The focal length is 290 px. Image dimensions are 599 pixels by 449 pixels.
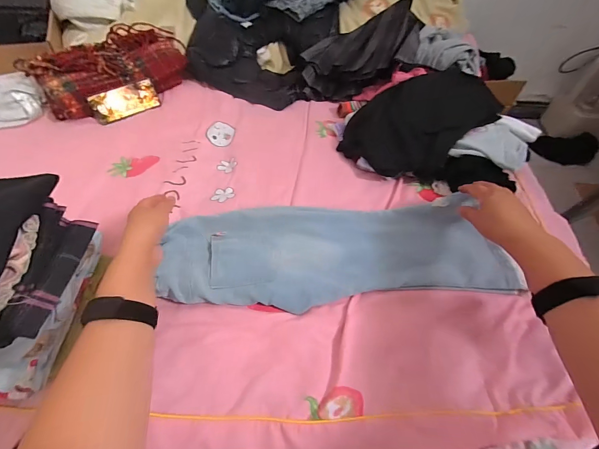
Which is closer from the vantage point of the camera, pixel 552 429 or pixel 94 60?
pixel 552 429

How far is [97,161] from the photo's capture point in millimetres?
651

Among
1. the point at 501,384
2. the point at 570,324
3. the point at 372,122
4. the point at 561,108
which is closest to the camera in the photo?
the point at 570,324

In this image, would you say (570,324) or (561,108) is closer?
(570,324)

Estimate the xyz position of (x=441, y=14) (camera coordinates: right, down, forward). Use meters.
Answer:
(0.450, -0.666, 0.935)

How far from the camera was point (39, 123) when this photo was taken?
72.1cm

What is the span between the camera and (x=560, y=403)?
1.184 feet

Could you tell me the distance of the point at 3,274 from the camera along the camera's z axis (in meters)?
0.322

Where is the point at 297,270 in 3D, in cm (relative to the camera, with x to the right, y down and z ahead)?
(-0.4, 7.5, 47.4)

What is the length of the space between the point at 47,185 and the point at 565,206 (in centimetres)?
174.1

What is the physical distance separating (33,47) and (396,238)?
1.191 meters

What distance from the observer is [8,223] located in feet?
1.134

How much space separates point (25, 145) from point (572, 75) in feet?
6.578

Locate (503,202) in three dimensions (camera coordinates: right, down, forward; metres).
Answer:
(0.273, -0.029, 0.395)

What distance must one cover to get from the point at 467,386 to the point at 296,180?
441 mm

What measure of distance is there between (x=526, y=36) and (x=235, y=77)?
1.614 m

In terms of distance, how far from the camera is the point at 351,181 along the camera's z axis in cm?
59.9

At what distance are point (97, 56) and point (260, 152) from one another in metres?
0.507

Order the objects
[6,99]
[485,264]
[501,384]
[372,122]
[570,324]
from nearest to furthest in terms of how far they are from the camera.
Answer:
1. [570,324]
2. [501,384]
3. [485,264]
4. [372,122]
5. [6,99]

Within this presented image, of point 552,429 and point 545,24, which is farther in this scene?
point 545,24

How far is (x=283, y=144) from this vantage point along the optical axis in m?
0.696

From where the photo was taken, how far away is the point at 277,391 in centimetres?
37.9

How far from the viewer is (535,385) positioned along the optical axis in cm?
37.6
